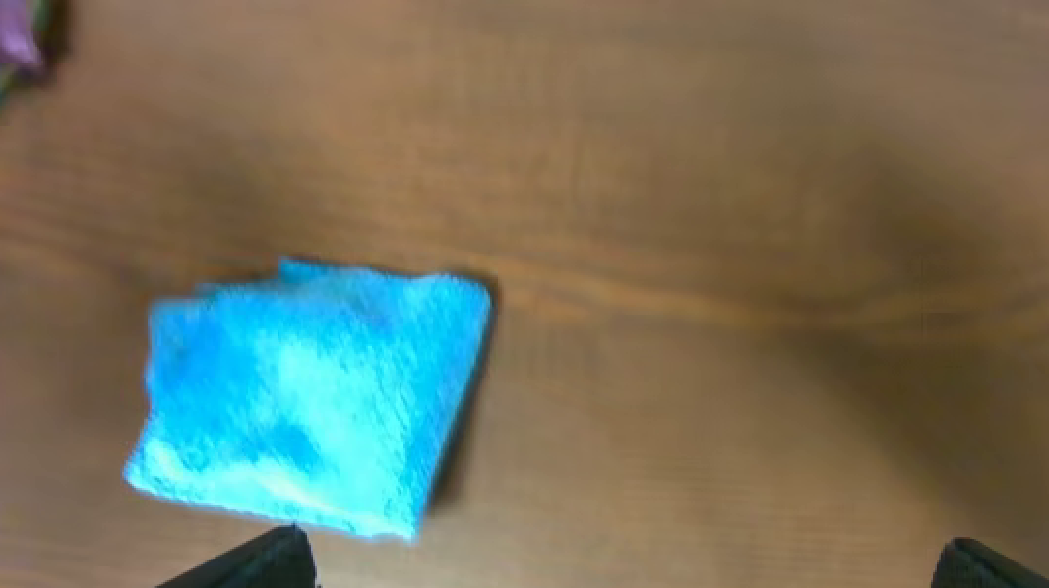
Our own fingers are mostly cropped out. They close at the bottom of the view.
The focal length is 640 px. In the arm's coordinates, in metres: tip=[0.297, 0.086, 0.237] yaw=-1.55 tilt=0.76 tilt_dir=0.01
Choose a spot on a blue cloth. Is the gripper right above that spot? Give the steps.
Blue cloth: pixel (311, 364)
Going straight down, the gripper lands at: (612, 575)
Gap right in the picture ≈ -0.147 m
Gap up in the picture ≈ 0.094 m
Picture right, in the arm's axes = (cos(yaw), sin(yaw)) = (cos(-1.55), sin(-1.55)) = (0.021, -1.000)
Picture up, in the arm's axes = (-sin(yaw), cos(yaw)) = (1.000, 0.021)
Move = gap right · picture right + gap up · picture up = -0.147 · (0.021, -1.000) + 0.094 · (1.000, 0.021) = (0.091, 0.149) m
New position = tip + move = (0.297, 0.086) + (0.091, 0.149) = (0.388, 0.235) m
Length of the move = √(0.091² + 0.149²) = 0.175 m
Lined up (within 0.02 m)? 0.175 ≥ 0.02, so no
